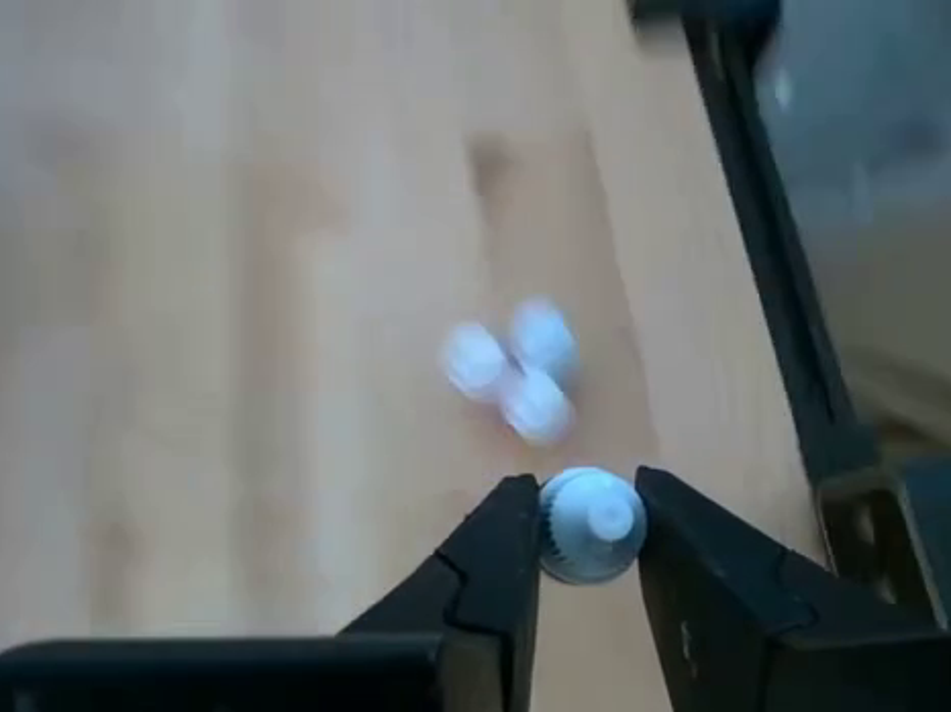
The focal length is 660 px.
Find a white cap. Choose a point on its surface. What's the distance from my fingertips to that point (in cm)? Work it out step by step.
Where the fingertips would meet: pixel (580, 489), depth ≈ 11.0 cm
White cap: pixel (592, 511), depth ≈ 9.3 cm
Forward = object depth - fingertip depth = 9.3 - 11.0 = -1.7 cm
Right of the fingertips ≈ 0.0 cm
Down from the fingertips ≈ 0.0 cm
Distance = √(forward² + right² + down²) = √((-1.7)² + 0.0² + 0.0²) = 1.7 cm
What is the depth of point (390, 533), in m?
0.206
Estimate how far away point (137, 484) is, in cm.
21.5
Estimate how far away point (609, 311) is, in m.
0.222
